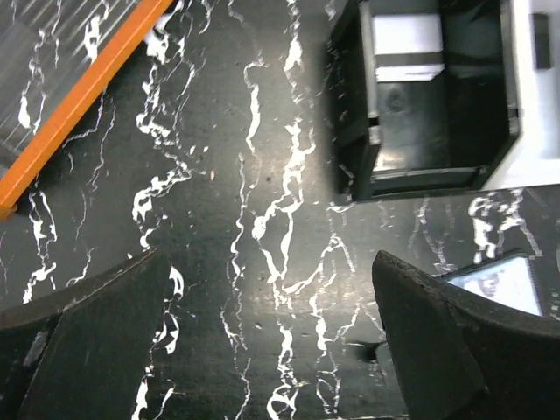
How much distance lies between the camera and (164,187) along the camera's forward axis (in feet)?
1.007

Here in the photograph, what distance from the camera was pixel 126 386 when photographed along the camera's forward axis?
0.108 meters

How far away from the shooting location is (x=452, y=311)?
8.2cm

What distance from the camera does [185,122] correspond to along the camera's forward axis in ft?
1.010

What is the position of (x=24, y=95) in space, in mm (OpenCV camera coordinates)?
(-216, -101, 293)

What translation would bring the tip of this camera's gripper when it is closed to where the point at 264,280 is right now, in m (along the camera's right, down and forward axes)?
(-0.007, 0.044, 0.168)

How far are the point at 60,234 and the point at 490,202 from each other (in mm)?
405

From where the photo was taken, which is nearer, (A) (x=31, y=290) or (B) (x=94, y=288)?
(B) (x=94, y=288)

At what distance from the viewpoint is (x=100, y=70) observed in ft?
0.906

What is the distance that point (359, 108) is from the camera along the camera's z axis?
268 mm

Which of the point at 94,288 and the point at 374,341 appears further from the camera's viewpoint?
the point at 374,341

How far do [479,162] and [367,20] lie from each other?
14.8cm

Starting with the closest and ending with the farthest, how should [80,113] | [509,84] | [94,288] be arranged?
[94,288], [509,84], [80,113]

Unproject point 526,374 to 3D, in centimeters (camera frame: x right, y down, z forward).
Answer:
(4.3, 2.8, 5.8)

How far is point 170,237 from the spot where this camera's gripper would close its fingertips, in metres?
0.183

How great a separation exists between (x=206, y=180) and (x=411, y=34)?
0.772ft

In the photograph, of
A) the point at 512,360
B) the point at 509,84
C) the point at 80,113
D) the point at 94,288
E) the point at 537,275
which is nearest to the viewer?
the point at 512,360

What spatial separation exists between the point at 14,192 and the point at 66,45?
0.135 metres

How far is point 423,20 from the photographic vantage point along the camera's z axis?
319 millimetres

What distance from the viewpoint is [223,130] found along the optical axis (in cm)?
31.1

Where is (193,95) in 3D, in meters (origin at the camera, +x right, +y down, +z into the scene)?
(-0.072, -0.105, 0.308)

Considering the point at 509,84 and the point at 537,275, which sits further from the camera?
the point at 537,275

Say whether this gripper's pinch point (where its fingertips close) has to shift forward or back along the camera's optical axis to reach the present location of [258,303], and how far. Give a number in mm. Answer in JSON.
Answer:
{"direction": "forward", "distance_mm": 167}

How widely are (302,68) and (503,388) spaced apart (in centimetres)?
30.3

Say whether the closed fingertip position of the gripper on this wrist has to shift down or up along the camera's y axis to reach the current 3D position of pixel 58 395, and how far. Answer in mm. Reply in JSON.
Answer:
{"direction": "down", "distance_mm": 21}

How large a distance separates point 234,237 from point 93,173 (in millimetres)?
136

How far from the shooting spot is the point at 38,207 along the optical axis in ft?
0.975
